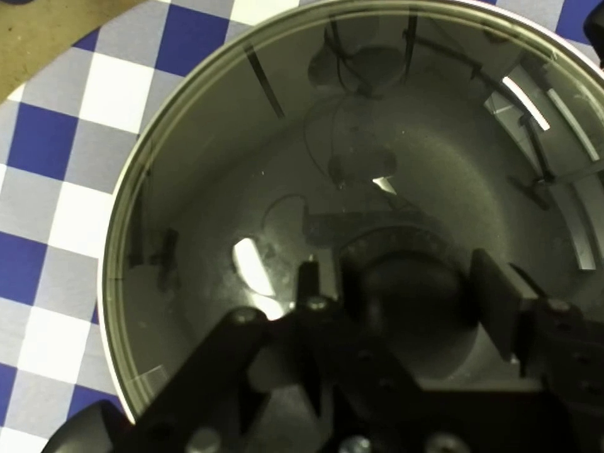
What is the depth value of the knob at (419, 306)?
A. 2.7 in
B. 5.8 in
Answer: B.
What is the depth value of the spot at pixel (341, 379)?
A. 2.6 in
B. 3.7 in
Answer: B.
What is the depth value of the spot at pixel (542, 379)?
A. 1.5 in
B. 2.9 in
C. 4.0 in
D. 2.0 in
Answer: C.
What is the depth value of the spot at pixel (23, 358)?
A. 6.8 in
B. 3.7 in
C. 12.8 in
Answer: C.
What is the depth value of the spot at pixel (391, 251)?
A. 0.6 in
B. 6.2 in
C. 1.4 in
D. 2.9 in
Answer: B.
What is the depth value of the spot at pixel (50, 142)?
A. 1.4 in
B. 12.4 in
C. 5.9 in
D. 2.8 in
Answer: B.
